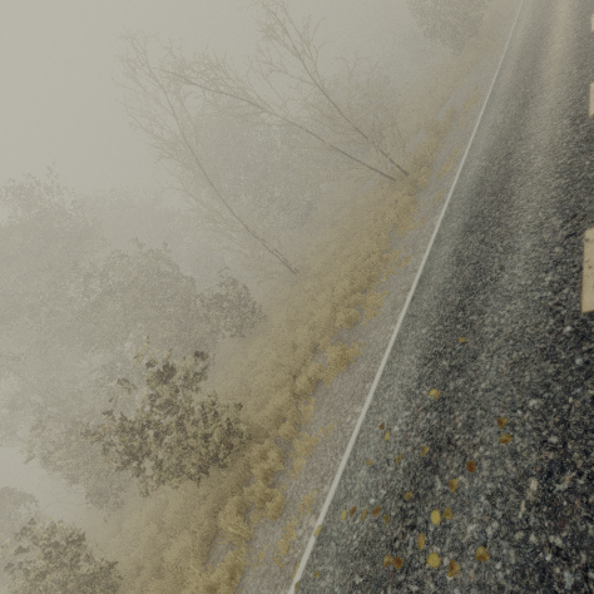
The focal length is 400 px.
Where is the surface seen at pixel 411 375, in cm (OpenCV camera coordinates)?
(180, 120, 673)

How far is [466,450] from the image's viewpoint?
4.85 meters

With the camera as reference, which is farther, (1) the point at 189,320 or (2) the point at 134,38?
(1) the point at 189,320

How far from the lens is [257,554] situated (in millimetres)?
7234

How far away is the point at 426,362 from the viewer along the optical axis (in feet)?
21.7

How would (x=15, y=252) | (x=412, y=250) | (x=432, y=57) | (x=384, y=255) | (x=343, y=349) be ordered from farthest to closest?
(x=432, y=57), (x=15, y=252), (x=384, y=255), (x=412, y=250), (x=343, y=349)

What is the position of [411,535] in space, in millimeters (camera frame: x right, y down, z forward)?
(1202, 2525, 4714)

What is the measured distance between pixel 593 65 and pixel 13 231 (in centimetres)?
2212

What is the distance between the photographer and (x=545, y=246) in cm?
611

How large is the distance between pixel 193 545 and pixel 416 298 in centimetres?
700

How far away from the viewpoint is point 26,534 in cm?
990

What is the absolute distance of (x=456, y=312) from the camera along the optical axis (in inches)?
270

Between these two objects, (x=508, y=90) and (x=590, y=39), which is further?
(x=508, y=90)

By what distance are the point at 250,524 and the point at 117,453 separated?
327 cm

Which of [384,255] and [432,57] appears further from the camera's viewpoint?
[432,57]

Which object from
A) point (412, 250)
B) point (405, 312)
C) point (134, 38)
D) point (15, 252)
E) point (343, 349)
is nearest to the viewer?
point (405, 312)

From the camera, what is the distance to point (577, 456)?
12.7 feet

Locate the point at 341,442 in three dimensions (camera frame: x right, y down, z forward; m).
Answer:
(0.74, 2.51, 7.43)

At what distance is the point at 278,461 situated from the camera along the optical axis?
8435 millimetres

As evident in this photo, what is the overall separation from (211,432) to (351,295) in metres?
5.23

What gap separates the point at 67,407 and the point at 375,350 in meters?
15.7

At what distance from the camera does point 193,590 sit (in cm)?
737
